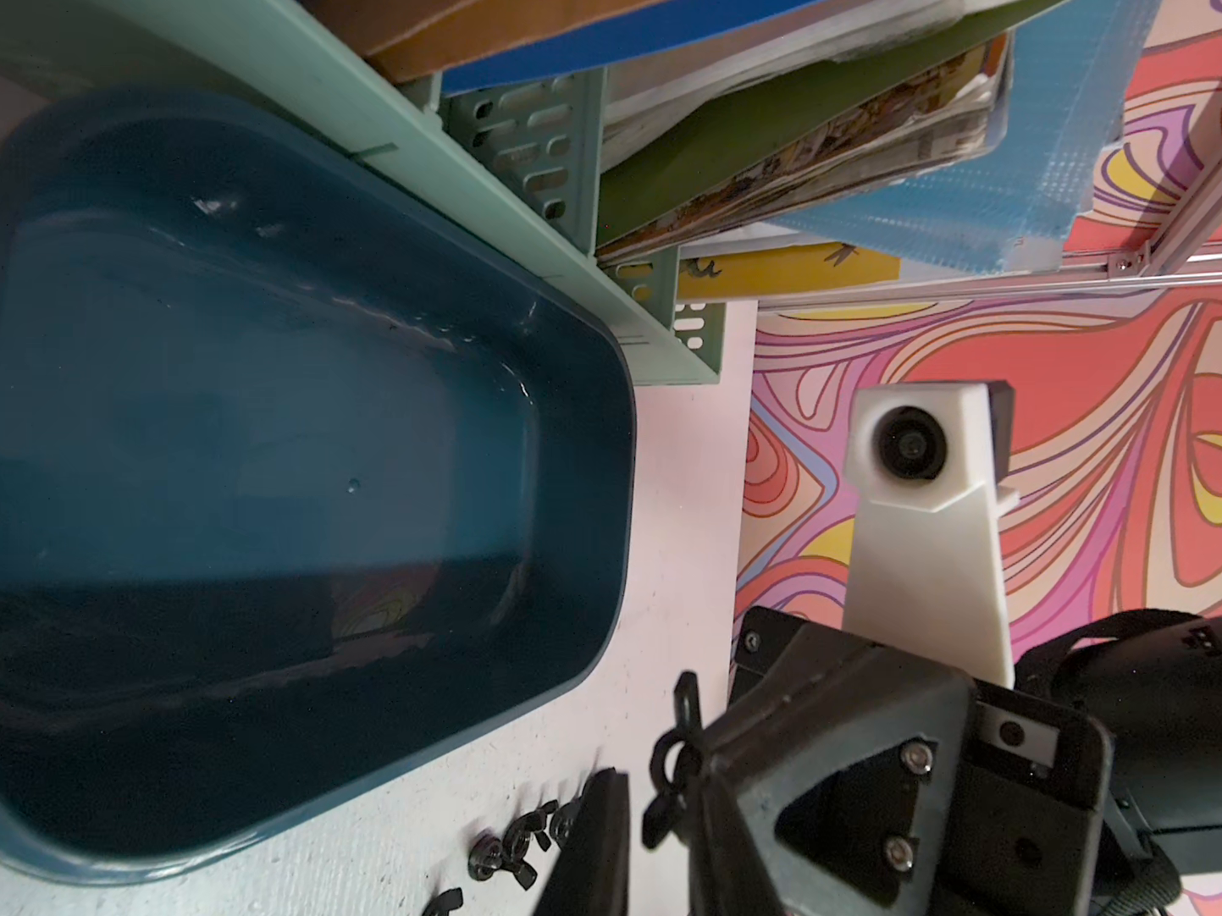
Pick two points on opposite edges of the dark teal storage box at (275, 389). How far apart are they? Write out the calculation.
True size ≈ 15.9 cm
Edge pixels: (245, 845), (293, 127)
Apparent size = √((293 - 245)² + (845 - 127)²) = 720 px
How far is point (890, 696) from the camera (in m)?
0.135
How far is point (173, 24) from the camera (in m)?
0.115
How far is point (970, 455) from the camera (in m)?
0.152
